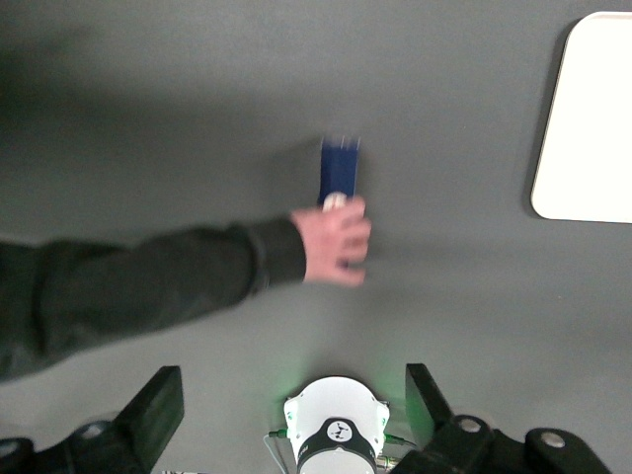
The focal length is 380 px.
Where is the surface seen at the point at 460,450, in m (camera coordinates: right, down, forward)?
(0.034, 0.050, 0.091)

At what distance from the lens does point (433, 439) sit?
97mm

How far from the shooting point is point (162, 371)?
0.452ft

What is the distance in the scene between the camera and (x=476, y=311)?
1.946 ft

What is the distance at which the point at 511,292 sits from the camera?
0.581 m

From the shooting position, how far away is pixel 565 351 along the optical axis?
617mm

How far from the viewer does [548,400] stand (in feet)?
2.133

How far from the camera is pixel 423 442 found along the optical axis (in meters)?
0.112

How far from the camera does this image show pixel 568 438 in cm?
9.3

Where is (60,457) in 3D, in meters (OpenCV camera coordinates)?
(-0.065, 0.054, 0.096)

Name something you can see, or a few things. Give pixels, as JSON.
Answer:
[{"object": "pale pink-white tray", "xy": [583, 118]}, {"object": "box", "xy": [341, 166]}]
